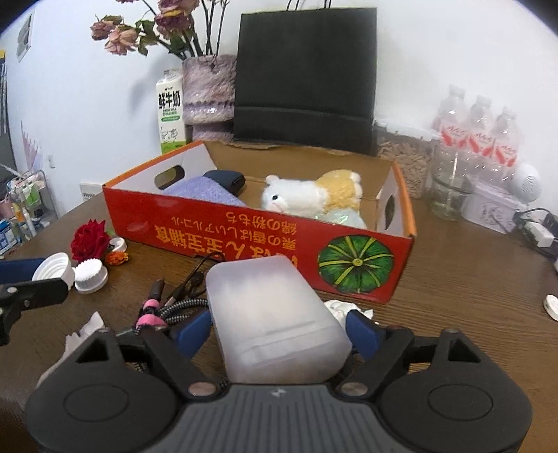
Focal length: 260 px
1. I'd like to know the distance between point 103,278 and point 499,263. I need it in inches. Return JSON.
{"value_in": 18.9}
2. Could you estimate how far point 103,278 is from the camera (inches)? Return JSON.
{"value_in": 8.6}
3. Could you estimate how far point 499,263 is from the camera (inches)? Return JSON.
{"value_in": 10.2}
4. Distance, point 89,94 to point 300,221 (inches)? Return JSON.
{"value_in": 41.8}
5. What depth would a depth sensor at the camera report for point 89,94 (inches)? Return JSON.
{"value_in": 26.0}
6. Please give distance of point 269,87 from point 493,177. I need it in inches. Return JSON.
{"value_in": 17.7}
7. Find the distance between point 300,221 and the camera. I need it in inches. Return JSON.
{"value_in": 7.3}
